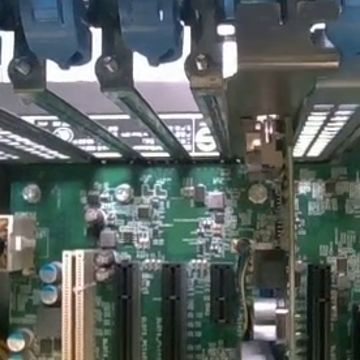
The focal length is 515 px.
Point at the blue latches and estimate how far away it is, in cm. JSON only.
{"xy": [150, 16], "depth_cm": 10.1}
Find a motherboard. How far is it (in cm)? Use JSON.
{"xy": [158, 213], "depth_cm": 22.5}
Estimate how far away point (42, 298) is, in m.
0.22
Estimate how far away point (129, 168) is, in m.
0.23
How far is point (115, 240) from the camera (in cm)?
22.4
